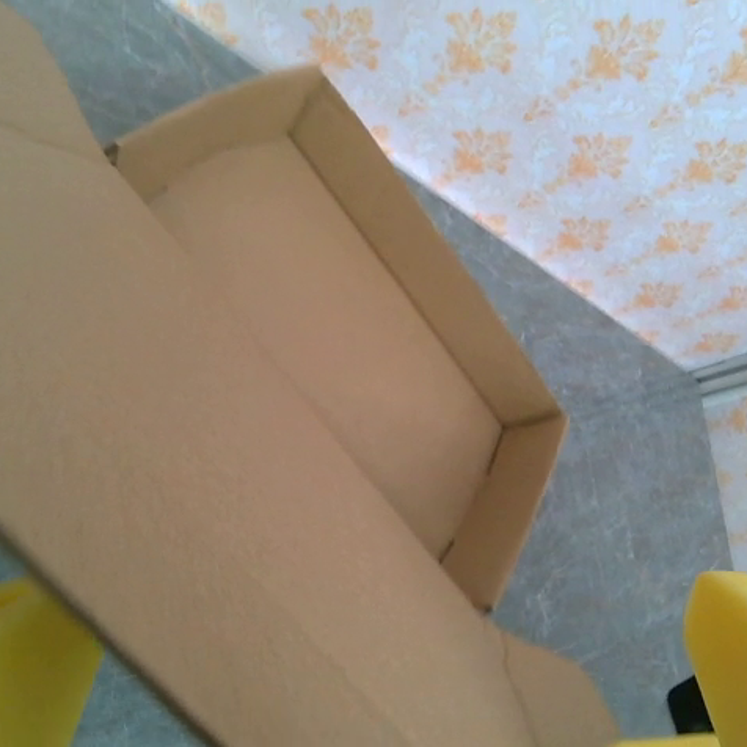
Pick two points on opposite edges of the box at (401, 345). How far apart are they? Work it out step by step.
Real size ≈ 29.4 cm
Edge pixels: (202, 99), (535, 510)
Size in pixels = √((535 − 202)² + (510 − 99)²) = 529 px
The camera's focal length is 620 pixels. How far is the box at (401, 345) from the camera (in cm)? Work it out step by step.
Distance = focal length × real size ÷ size in pixels = 620 × 29.4 ÷ 529 = 34.5 cm
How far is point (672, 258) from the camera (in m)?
0.601
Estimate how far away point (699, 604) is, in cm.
9.1
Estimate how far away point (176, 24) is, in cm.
36.6
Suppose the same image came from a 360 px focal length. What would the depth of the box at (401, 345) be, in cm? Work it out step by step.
Distance = focal length × real size ÷ size in pixels = 360 × 29.4 ÷ 529 = 20.0 cm
